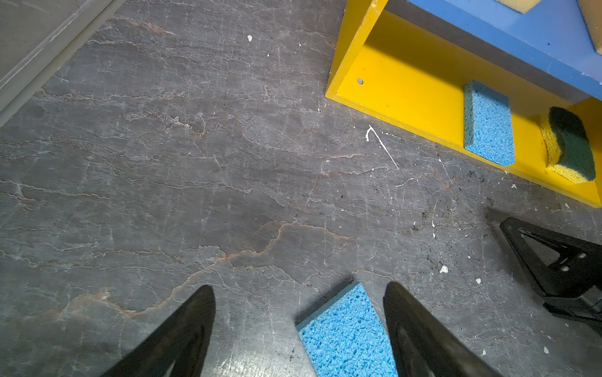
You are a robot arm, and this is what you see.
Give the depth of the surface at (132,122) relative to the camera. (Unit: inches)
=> 8.7 inches
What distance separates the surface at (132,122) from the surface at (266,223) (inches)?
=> 6.8 inches
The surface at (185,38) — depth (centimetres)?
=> 26.7 centimetres
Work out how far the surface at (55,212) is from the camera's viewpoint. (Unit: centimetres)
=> 18.5 centimetres
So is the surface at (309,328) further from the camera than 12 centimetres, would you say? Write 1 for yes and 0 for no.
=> 1
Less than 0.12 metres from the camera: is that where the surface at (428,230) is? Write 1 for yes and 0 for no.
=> 0
